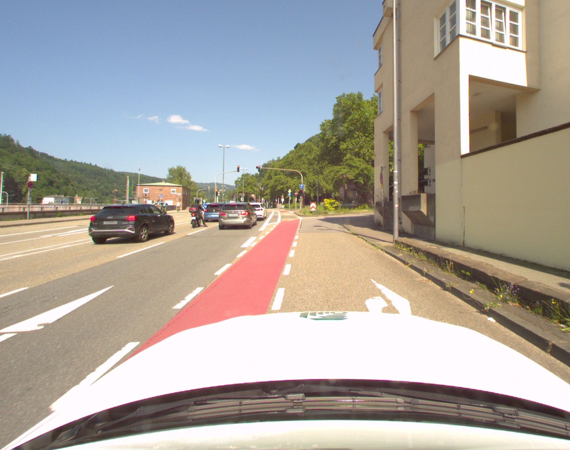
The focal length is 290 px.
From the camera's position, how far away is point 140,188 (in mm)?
81268

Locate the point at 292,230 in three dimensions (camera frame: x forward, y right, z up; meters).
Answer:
(16.03, 0.49, -0.25)

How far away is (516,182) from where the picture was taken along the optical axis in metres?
6.28

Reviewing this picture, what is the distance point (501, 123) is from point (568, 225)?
1103cm

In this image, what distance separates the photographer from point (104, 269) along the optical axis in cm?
737

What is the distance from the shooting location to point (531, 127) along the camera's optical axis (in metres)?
9.44

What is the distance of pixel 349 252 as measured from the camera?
866cm

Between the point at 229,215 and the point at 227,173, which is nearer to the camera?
the point at 229,215

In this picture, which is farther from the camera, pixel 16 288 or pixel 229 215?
pixel 229 215

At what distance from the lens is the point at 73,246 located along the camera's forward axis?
1160 cm

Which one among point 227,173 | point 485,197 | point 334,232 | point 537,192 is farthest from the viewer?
point 227,173

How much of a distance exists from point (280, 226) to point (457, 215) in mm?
11134

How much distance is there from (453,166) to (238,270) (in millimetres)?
7266

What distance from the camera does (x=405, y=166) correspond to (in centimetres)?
1248

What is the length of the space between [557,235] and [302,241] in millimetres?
7581

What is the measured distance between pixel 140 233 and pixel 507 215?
12.2 m

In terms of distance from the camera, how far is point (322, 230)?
1554cm

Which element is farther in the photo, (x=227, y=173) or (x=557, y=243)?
(x=227, y=173)

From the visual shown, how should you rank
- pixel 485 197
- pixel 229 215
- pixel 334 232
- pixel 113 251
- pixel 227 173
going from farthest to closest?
pixel 227 173 → pixel 229 215 → pixel 334 232 → pixel 113 251 → pixel 485 197

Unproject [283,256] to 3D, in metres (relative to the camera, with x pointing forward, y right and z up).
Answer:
(8.30, 0.02, -0.84)

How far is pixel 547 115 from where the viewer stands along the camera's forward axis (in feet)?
29.2

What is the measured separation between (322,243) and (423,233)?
4.19 m

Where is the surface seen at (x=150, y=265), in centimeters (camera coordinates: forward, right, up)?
(764, -317, -94)
